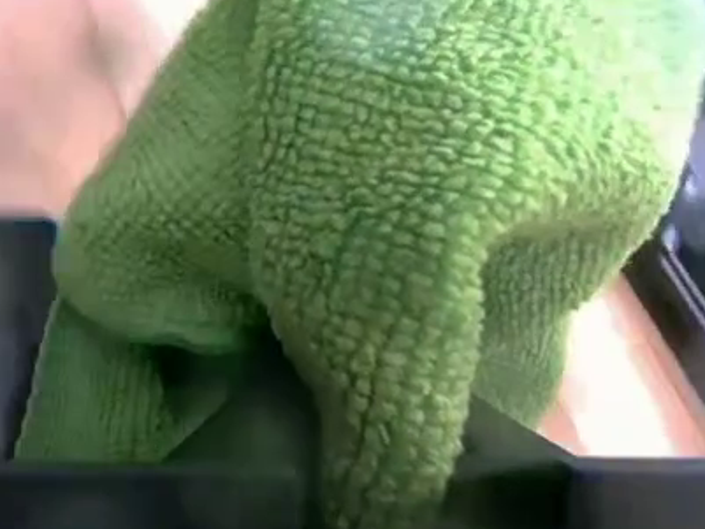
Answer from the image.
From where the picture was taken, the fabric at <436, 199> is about 6.9 cm away.
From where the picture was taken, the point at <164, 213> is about 8.3 cm away.
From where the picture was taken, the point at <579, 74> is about 7.7 cm away.
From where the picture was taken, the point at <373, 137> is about 7.1 cm away.
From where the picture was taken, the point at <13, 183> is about 15.7 cm away.
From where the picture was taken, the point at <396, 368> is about 6.7 cm away.
